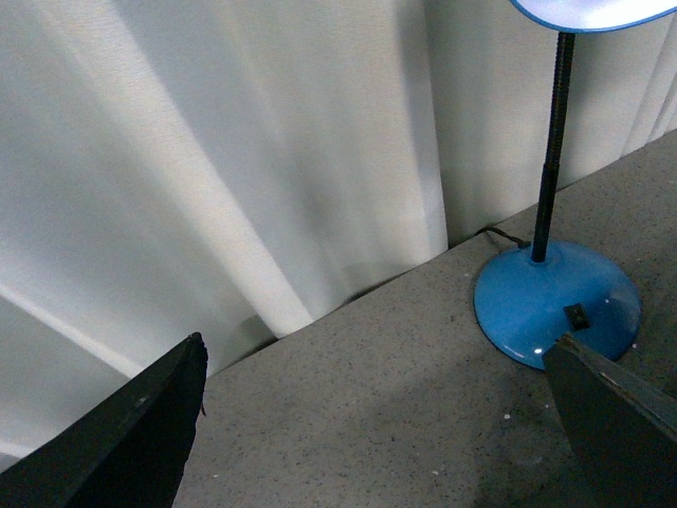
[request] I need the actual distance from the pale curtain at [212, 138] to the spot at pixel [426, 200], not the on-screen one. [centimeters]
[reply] Somewhere around 21.0 cm.
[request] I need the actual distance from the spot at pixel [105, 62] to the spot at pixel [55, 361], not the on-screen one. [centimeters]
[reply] Somewhere around 29.2 cm.
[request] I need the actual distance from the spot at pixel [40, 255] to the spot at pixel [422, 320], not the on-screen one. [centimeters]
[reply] Somewhere around 32.8 cm.
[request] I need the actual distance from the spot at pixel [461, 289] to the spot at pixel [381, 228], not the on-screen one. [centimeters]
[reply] Somewhere around 10.5 cm.
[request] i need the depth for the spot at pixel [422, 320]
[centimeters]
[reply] About 42.6 cm from the camera.
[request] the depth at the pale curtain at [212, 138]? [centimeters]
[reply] The camera is 27.4 cm from the pale curtain at [212, 138].
